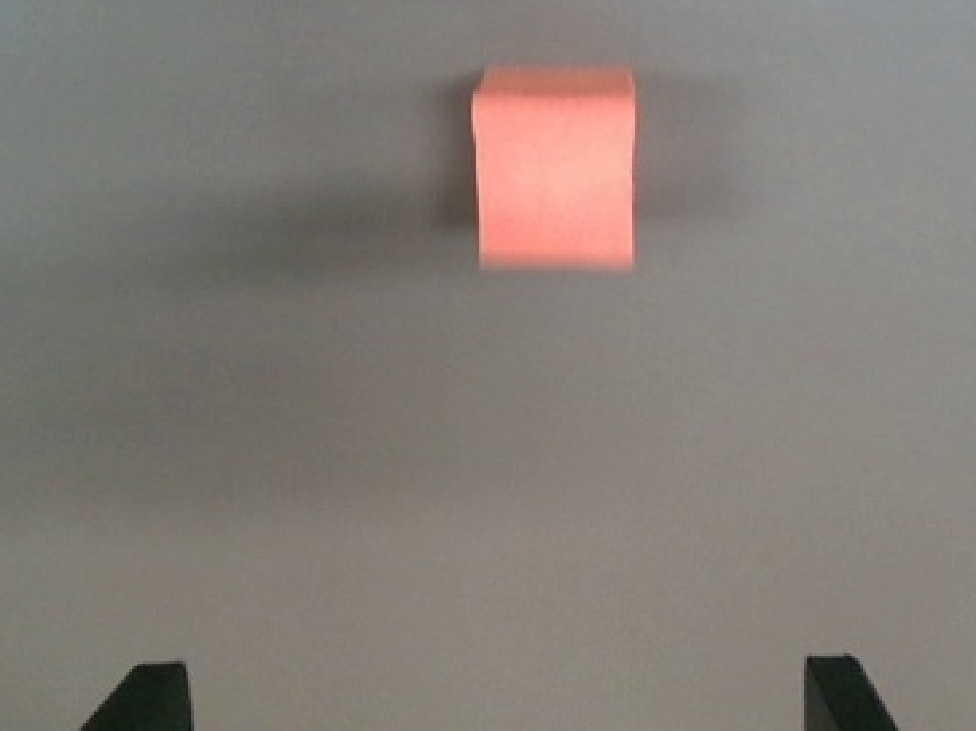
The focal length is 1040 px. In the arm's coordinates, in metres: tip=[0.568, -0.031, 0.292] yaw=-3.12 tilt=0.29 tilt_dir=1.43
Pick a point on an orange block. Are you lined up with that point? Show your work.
Orange block: at (552, 130)
Where the gripper would land: (563, 200)
Offset right in the image ≈ -0.003 m
Offset up in the image ≈ 0.026 m
Image right, in the arm's axes = (cos(yaw), sin(yaw)) = (cos(-3.12), sin(-3.12)) = (-1.000, -0.022)
Image up, in the arm's axes = (-sin(yaw), cos(yaw)) = (0.022, -1.000)
Move = offset right · image right + offset up · image up = -0.003 · (-1.000, -0.022) + 0.026 · (0.022, -1.000) = (0.004, -0.026) m
Goal = tip + move = (0.568, -0.031) + (0.004, -0.026) = (0.572, -0.057) m
Length of the move = √(0.004² + (-0.026)²) = 0.026 m
Lined up (within 0.02 m)? 0.026 ≥ 0.02, so no
